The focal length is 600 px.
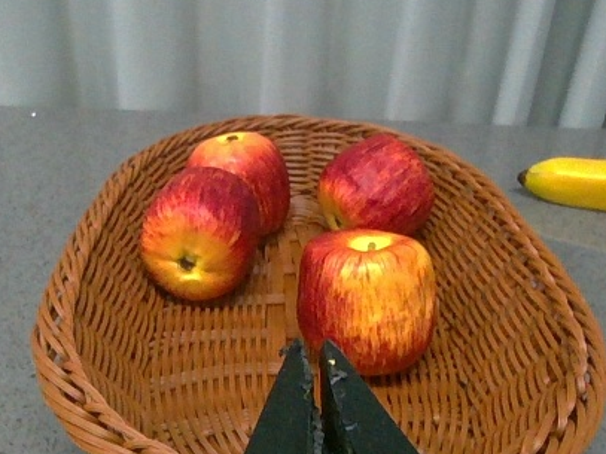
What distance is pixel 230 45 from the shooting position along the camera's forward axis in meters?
0.661

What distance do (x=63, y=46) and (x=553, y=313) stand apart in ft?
1.962

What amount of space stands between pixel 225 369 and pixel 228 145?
0.147 meters

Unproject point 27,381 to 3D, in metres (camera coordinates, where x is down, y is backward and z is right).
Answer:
(0.080, -0.292, -0.141)

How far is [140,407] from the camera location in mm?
260

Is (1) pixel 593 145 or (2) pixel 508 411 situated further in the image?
(1) pixel 593 145

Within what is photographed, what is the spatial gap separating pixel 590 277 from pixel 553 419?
0.242m

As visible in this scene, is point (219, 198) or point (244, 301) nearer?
point (219, 198)

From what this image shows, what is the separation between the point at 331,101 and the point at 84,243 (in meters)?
0.458

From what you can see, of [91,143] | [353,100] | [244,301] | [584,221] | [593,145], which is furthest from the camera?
[353,100]

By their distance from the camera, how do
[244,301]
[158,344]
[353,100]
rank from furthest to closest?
[353,100] > [244,301] > [158,344]

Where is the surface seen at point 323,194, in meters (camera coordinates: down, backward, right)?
(-0.020, -0.375, 0.012)

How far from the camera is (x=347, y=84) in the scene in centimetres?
68.9

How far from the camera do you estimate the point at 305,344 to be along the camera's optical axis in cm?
31.2

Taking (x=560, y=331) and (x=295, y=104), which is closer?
(x=560, y=331)

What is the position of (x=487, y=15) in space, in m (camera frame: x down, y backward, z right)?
(-0.227, -0.654, 0.197)

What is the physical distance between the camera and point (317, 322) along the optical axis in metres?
0.279

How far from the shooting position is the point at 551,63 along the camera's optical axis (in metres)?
0.676

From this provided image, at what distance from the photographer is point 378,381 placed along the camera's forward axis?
0.294 metres

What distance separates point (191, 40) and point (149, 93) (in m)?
0.075

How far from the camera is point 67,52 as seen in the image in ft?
2.178

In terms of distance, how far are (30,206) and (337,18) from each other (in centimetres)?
38.5

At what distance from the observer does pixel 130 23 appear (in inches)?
24.20
